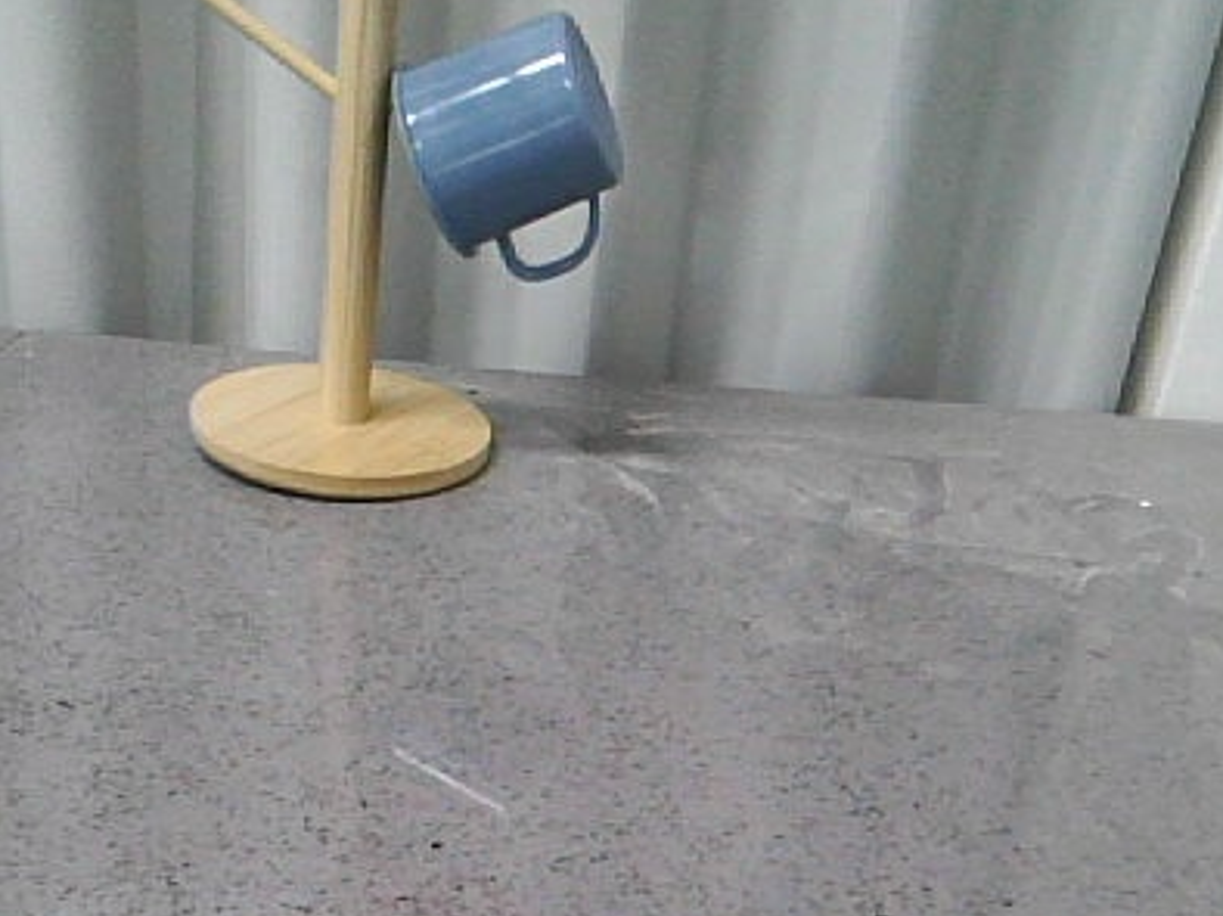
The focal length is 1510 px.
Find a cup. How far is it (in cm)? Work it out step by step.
Position in the image: (507, 122)
Edge pixels: (427, 192), (612, 122)
Span in pixels = √((612 - 427)² + (192 - 122)²) = 198 px
Actual span ≈ 7.4 cm
Depth = focal length · actual span / span in pixels = 1510 · 7.4 / 198 = 56.4 cm
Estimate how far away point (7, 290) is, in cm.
76.3
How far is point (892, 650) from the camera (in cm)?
50.4
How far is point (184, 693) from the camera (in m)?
0.444
